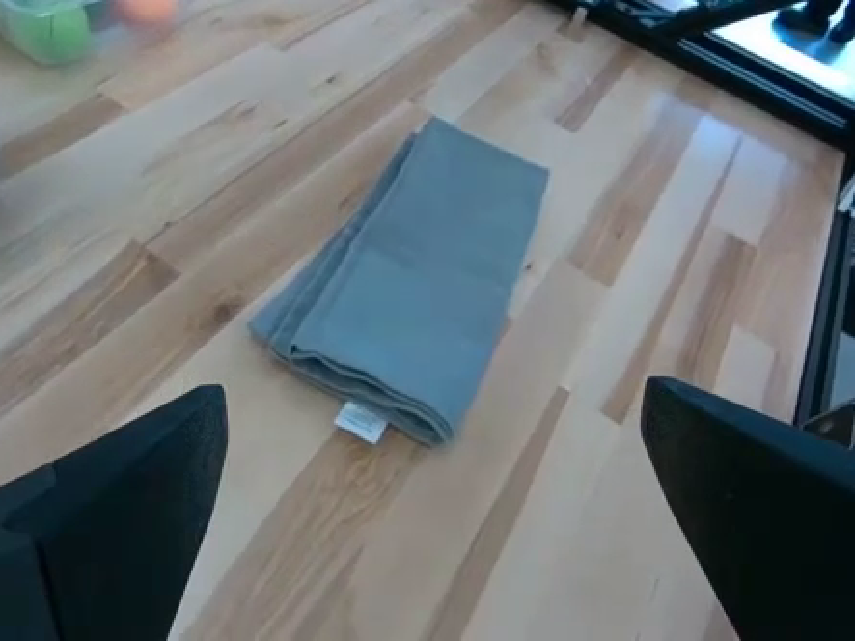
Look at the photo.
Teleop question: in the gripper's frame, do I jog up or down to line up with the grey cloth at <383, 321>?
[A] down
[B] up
A
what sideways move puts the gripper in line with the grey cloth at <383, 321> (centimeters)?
0.6 centimetres left
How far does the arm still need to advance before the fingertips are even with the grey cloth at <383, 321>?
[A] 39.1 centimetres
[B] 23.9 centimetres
B
